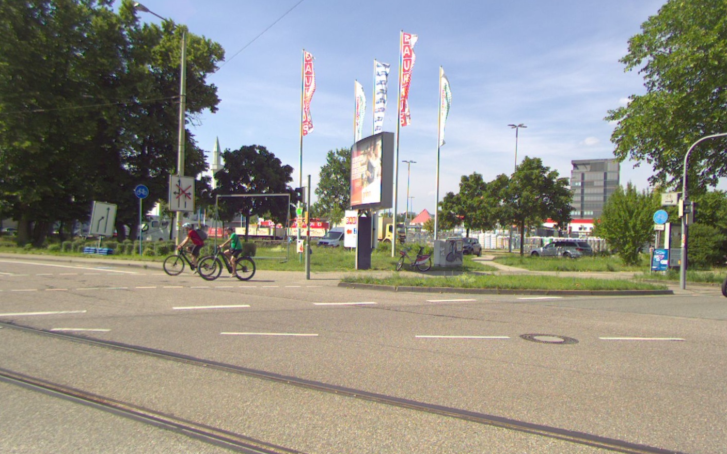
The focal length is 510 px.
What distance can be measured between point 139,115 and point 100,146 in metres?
4.64

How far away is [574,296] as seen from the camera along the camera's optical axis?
1380 centimetres

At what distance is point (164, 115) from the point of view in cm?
3961

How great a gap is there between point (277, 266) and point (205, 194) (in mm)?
25739

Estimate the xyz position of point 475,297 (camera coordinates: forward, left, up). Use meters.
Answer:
(12.92, -2.83, -1.72)

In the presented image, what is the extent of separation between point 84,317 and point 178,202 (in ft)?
52.5

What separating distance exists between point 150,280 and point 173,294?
11.3ft

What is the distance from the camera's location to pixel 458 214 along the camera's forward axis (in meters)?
53.5

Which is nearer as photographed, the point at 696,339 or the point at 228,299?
the point at 696,339

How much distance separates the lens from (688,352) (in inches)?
272

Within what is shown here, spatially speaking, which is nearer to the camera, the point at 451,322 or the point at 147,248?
the point at 451,322

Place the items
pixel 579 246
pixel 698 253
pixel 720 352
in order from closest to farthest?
pixel 720 352
pixel 698 253
pixel 579 246

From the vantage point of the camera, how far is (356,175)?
2188 centimetres

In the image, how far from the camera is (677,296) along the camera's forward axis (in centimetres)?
1446

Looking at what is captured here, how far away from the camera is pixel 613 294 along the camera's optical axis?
47.8 feet

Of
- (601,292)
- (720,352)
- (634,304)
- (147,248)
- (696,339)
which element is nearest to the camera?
(720,352)

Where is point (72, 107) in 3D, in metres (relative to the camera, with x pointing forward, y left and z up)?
(35.26, 20.31, 7.99)

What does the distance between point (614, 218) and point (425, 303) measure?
77.5ft

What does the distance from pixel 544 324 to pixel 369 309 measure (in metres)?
3.36

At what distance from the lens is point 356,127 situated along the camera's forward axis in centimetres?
3562

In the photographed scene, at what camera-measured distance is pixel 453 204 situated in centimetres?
5091

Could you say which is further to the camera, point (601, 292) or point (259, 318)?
point (601, 292)

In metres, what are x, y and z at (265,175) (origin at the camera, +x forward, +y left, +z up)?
(42.23, 8.16, 4.10)
